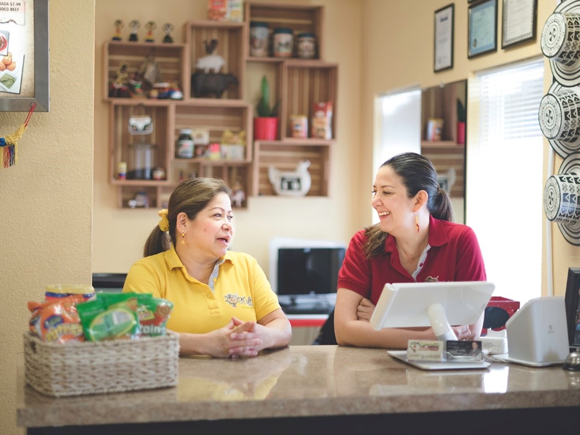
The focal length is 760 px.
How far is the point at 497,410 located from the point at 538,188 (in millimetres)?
1855

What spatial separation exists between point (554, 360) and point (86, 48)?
1.60m

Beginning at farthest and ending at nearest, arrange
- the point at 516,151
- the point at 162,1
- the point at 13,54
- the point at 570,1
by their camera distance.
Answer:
the point at 162,1, the point at 516,151, the point at 570,1, the point at 13,54

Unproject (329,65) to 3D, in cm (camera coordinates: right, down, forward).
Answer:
(28, -106, 525)

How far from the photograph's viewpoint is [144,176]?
5.03m

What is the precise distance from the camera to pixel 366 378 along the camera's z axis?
1784 millimetres

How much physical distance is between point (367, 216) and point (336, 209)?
0.26m

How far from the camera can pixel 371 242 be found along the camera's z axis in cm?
246

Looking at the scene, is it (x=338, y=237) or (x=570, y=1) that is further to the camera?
(x=338, y=237)

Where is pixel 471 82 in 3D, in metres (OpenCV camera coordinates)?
(0.95, -0.71, 3.97)

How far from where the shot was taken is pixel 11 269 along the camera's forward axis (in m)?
2.27

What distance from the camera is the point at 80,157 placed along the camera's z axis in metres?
2.29

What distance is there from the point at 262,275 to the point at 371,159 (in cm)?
297

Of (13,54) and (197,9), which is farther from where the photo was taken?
(197,9)

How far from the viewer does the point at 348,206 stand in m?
5.52

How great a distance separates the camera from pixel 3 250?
226 centimetres

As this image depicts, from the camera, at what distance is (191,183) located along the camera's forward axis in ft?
7.87

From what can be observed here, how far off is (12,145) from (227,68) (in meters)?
3.23

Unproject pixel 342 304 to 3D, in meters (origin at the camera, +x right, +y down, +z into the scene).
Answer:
(0.16, 0.27, 2.36)

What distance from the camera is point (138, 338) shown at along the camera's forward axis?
62.3 inches

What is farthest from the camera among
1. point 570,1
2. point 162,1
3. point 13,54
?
point 162,1

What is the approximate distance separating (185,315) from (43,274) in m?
0.46

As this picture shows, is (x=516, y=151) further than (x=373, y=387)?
Yes
